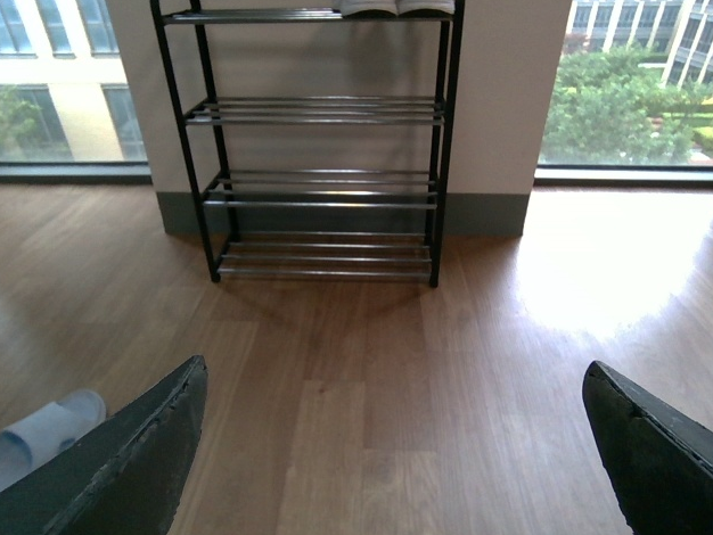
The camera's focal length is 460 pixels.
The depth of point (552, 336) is 0.84 meters.
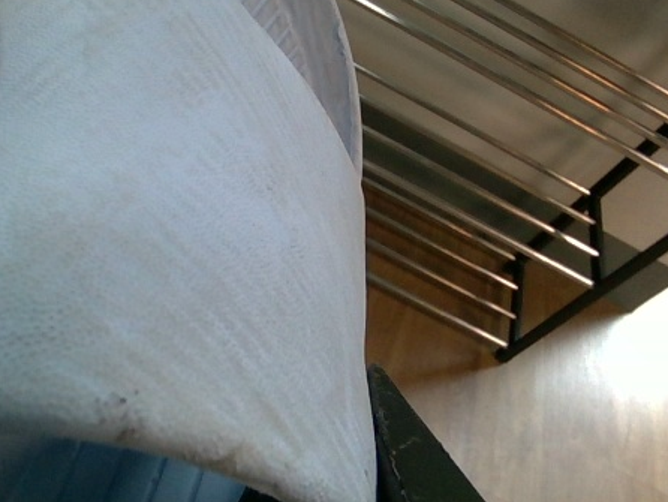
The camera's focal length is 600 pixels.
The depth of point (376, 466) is 0.07 meters.
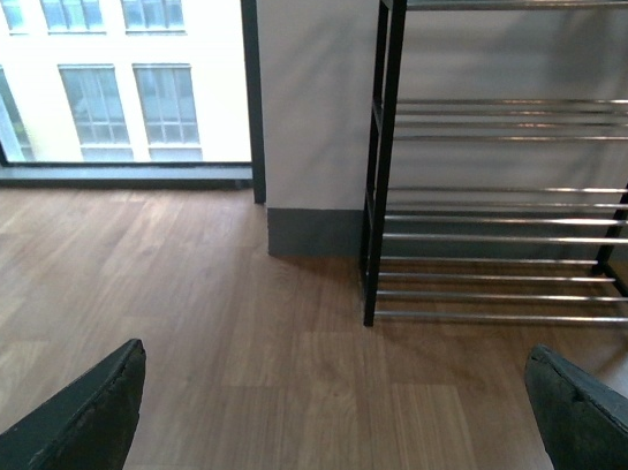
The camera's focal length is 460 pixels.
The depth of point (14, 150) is 1.48 meters.
